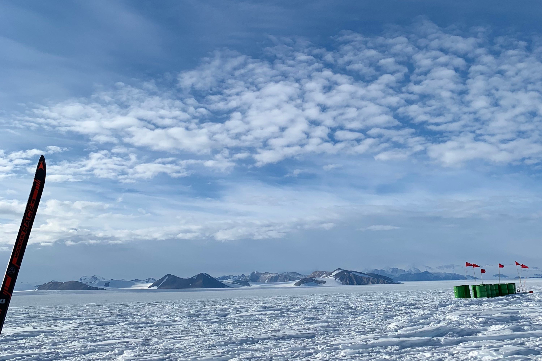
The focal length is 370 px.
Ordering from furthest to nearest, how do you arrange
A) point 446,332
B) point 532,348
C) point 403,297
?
point 403,297 → point 446,332 → point 532,348

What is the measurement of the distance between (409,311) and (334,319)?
6162mm

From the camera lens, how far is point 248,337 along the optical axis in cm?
1756

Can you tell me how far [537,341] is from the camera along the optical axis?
13.7 m

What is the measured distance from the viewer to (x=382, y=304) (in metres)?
34.0

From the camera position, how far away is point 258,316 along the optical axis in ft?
90.6

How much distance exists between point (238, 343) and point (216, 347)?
43.7 inches

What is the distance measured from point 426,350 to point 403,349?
80cm

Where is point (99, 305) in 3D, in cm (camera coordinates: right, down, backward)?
(-2309, 1683, -4947)

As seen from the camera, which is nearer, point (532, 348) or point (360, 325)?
point (532, 348)

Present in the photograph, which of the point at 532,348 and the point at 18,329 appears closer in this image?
the point at 532,348

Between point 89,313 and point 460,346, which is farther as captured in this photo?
point 89,313

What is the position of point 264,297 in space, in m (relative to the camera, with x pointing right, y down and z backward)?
(-1.05, 19.17, -60.19)

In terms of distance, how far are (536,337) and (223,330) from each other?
14.7 meters

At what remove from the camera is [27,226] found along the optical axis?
33.7 feet

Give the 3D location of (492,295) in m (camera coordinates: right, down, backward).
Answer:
(21.75, 11.31, -36.16)

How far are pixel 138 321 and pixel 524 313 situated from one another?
25.3 m

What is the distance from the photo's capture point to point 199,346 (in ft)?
52.3

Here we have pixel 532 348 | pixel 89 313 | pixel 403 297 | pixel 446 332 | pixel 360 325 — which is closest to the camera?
pixel 532 348

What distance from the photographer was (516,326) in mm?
17141

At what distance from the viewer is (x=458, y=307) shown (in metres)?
26.9

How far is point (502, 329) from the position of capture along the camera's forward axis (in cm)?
1650

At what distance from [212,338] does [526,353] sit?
12.8m
